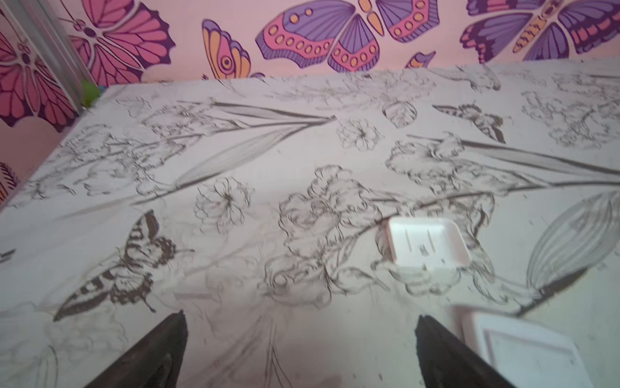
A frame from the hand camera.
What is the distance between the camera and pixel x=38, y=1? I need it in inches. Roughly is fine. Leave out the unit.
12
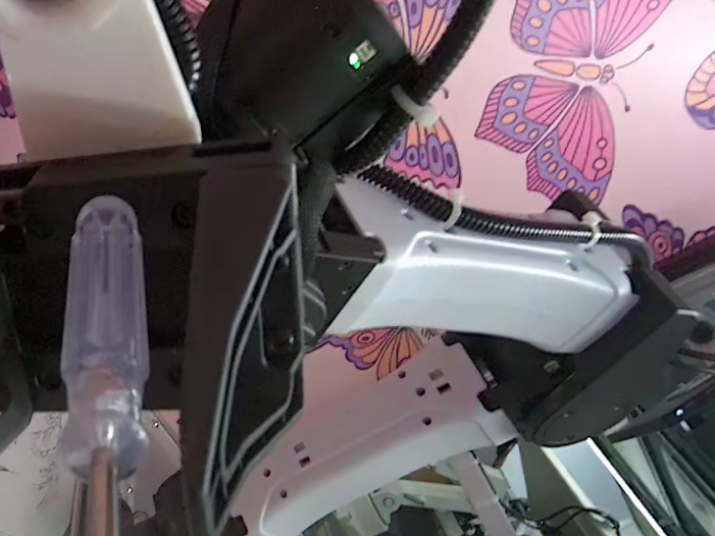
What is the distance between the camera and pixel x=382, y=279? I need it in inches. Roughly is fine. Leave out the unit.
13
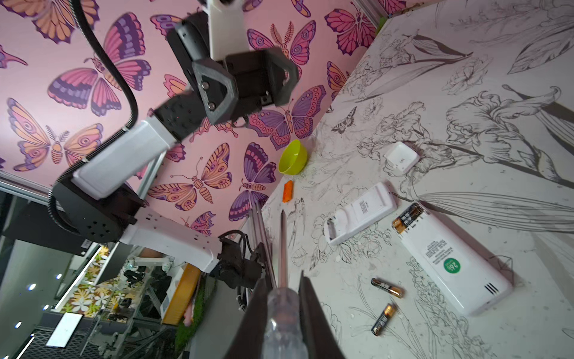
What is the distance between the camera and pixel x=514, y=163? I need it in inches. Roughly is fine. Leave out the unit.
9
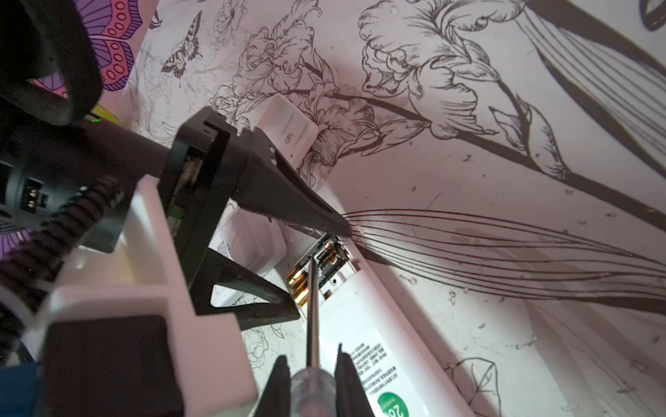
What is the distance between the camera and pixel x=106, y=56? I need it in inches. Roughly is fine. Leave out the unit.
17
